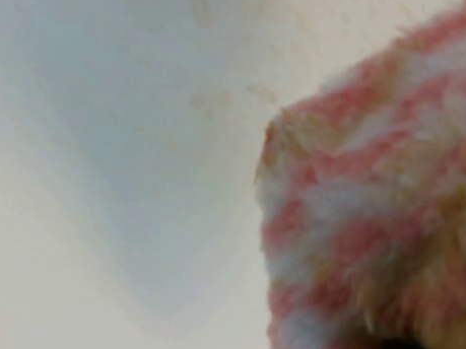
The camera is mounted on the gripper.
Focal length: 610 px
Tell me the actual length of the faint dried stain at column 211, row 105.
Approx. 1.2 centimetres.
Give the depth of the faint dried stain at column 211, row 105 relative to the camera.
Approx. 19.6 centimetres.
